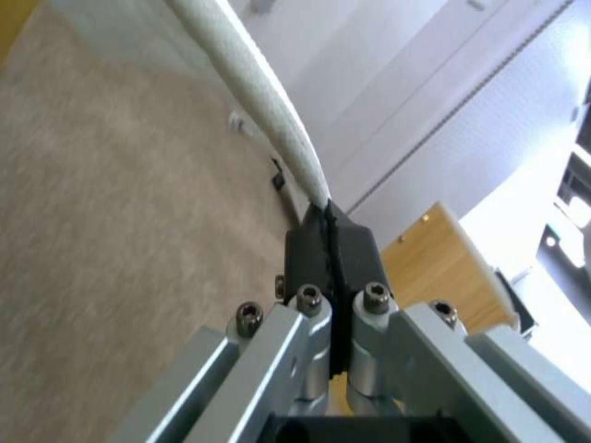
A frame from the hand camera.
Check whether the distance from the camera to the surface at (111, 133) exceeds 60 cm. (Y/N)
N
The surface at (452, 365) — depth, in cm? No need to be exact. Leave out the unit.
6
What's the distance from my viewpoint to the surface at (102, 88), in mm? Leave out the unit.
474
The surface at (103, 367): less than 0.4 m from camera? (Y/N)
Y
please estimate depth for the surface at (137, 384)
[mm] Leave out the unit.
303
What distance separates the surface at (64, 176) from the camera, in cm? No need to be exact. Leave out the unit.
34
